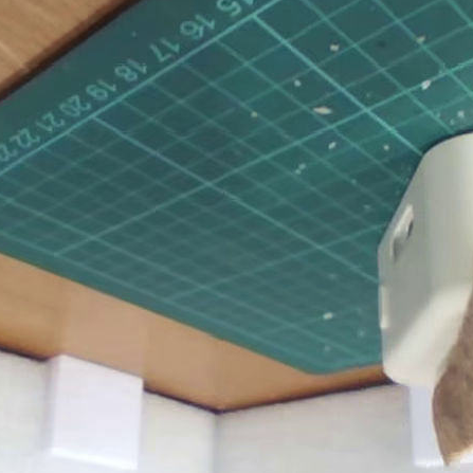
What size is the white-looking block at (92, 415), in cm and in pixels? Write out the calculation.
Actual size ≈ 6.3 cm
Edge pixels: (89, 463), (96, 365)
Apparent size = √((96 - 89)² + (463 - 365)²) = 98 px
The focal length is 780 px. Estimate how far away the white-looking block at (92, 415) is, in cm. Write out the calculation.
Distance from the camera = focal length · actual size / apparent size = 780 · 6.3 / 98 = 50.1 cm
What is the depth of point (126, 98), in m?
0.25
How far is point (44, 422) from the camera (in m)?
0.49
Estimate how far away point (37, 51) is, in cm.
23.3
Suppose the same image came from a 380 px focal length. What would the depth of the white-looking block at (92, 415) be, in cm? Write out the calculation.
Distance from the camera = focal length · actual size / apparent size = 380 · 6.3 / 98 = 24.4 cm
